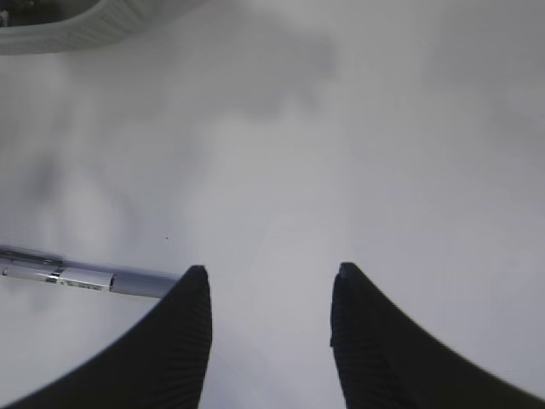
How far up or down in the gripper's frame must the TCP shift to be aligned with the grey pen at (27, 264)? 3.2 inches down.
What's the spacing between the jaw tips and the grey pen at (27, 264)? Approx. 8.4 inches.
